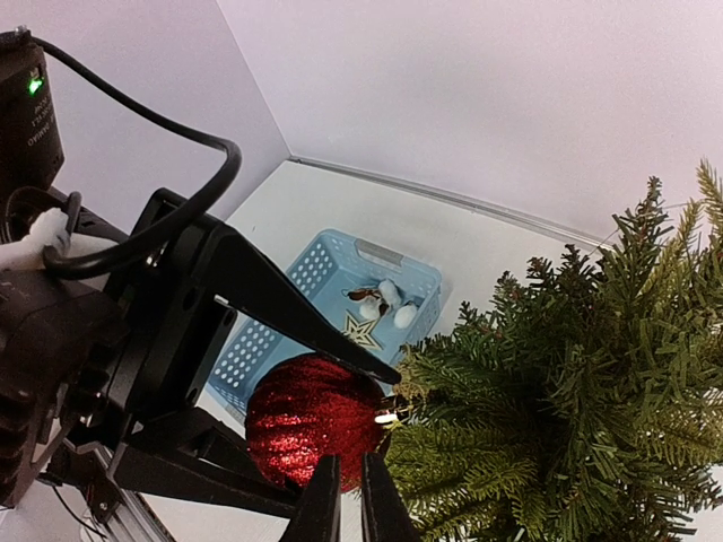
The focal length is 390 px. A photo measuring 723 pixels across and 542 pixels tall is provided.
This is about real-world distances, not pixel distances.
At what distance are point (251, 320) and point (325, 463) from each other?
0.472 metres

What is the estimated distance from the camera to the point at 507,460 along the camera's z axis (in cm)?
13.7

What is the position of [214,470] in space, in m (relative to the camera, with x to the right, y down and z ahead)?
(-0.048, 0.068, 0.116)

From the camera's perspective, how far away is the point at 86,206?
568 millimetres

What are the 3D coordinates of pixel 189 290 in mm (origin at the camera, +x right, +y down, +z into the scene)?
(-52, 6, 116)

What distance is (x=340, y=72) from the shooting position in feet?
2.021

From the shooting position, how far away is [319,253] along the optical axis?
1.969 feet

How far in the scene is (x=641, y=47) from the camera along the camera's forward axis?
297mm

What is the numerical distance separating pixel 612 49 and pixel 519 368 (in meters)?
0.394

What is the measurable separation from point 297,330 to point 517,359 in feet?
0.398

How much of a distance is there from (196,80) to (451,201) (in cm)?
54.2

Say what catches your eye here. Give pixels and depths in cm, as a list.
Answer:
- tree (576,395): 11.6 cm
- ball (314,420): 12.5 cm

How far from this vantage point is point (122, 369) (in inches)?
4.11

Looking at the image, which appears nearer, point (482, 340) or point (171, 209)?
point (171, 209)

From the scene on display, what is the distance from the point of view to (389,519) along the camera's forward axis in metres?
0.063

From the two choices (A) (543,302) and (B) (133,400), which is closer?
(B) (133,400)

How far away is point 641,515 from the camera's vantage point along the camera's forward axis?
0.367ft
